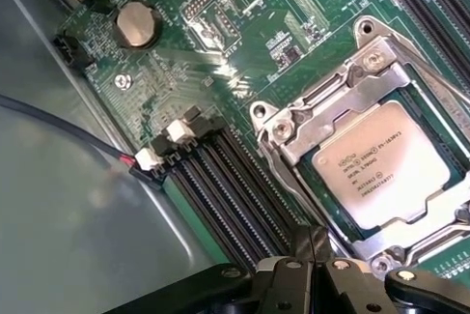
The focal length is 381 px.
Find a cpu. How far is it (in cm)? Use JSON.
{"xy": [383, 175], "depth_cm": 14.9}
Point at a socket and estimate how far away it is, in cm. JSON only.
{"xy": [281, 130], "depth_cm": 16.0}
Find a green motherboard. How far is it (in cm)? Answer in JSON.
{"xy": [260, 24], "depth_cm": 16.2}
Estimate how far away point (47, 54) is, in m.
0.179
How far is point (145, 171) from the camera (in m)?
0.170
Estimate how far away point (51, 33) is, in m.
0.185
